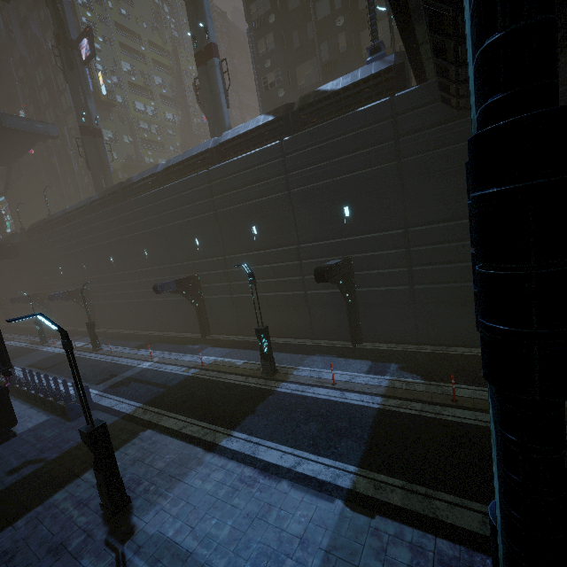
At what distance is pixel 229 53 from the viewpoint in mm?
66312

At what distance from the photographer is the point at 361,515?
253 inches

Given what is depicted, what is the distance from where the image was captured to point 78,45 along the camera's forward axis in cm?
3036

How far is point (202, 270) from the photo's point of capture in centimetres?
2152

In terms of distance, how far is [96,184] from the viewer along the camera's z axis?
104 ft

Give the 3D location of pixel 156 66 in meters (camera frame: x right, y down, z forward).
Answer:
(-23.84, -40.61, 53.16)

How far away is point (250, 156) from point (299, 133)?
11.2 feet

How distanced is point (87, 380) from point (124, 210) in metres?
14.7

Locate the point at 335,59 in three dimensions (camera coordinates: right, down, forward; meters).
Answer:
(4.10, -17.69, 22.42)

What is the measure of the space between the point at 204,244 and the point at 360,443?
55.3 ft

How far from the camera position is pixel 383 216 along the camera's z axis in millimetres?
14227

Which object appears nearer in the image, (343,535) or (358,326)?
(343,535)

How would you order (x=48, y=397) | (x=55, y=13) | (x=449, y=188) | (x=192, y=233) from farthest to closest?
1. (x=55, y=13)
2. (x=192, y=233)
3. (x=48, y=397)
4. (x=449, y=188)

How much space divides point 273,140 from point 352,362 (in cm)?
1321

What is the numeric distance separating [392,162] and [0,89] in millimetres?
82734

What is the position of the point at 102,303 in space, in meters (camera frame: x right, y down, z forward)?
(-19.56, 2.15, 30.61)

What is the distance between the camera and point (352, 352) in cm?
1502

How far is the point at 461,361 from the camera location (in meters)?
12.2

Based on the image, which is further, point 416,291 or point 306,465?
point 416,291

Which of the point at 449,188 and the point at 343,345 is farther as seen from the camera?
the point at 343,345

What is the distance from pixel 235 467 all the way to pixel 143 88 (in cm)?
6215

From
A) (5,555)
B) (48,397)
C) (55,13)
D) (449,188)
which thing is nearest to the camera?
(5,555)

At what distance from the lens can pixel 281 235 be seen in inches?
689
